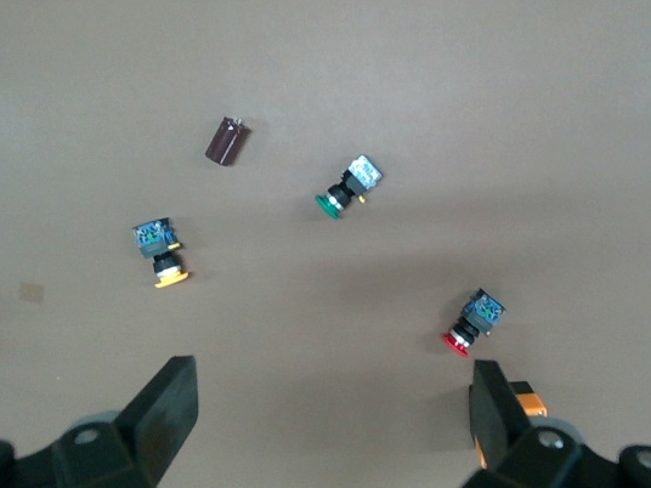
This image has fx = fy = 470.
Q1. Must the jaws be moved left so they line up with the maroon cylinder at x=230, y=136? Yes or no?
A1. Yes.

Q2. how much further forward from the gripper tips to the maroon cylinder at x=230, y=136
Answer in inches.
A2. About 15.2 in.

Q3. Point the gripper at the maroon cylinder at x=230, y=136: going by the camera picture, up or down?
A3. Up.

